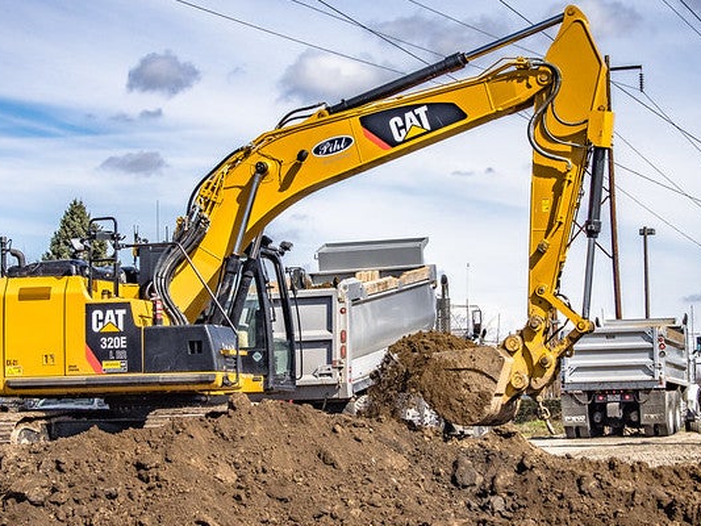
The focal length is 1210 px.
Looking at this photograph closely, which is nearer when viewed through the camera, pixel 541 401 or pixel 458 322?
pixel 541 401

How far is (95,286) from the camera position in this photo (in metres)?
12.5

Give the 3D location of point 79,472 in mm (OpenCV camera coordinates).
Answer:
(-2334, 1807, 10454)

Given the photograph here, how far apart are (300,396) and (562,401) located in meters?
9.30

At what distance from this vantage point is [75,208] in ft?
138

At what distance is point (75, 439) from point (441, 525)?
3.56m

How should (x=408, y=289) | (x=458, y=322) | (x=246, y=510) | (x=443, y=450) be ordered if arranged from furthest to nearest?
1. (x=458, y=322)
2. (x=408, y=289)
3. (x=443, y=450)
4. (x=246, y=510)

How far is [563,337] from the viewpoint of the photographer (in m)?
12.6

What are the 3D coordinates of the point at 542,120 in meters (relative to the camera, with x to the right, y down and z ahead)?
(2.05, -1.52, 12.92)

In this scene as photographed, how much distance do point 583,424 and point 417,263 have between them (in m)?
6.92

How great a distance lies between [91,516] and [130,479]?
0.57 m

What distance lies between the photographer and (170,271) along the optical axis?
12.7 m

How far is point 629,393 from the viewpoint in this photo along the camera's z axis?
24229 millimetres

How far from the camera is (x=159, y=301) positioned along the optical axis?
12320 millimetres

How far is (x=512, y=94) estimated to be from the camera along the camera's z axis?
1309 cm

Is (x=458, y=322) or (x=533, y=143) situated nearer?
(x=533, y=143)

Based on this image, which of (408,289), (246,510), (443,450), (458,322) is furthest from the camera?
(458,322)

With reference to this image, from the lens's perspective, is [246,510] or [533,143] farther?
[533,143]

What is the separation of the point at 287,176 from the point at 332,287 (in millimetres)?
3941

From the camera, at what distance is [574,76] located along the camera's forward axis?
42.2 ft

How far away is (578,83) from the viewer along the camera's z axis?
1283 centimetres

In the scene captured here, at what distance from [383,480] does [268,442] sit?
1125 mm

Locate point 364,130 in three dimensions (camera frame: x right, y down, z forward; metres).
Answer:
(0.16, -1.44, 13.20)
